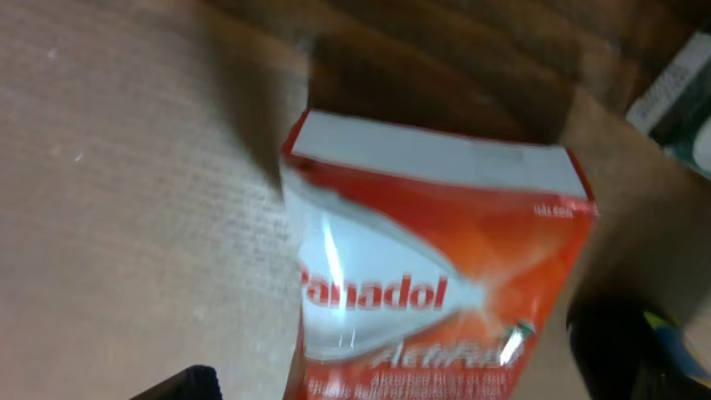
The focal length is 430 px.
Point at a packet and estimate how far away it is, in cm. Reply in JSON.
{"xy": [441, 218], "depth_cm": 9.2}
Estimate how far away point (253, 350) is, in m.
0.16
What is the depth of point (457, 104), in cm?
11.3
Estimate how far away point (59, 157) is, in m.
0.12
